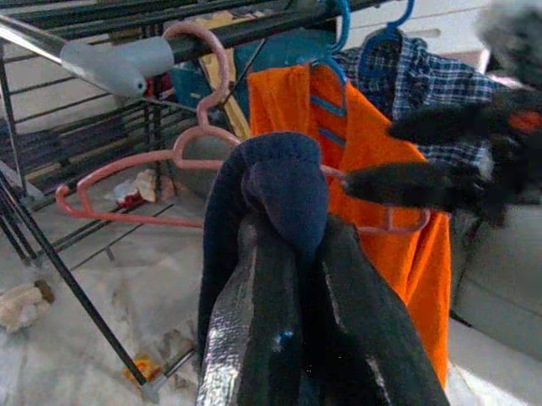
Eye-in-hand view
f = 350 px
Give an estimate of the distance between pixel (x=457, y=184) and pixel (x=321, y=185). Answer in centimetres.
~17.5 cm

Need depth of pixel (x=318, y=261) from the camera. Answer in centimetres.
I'd estimate 7.0 cm.

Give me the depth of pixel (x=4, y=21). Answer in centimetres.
It's 27.2 cm away.

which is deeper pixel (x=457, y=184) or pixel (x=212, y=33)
It would be pixel (x=212, y=33).

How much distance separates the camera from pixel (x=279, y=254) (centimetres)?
I'd say 7.0 cm.

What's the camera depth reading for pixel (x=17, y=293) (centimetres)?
About 98.8 cm.

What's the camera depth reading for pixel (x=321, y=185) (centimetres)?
I'd estimate 7.4 cm.

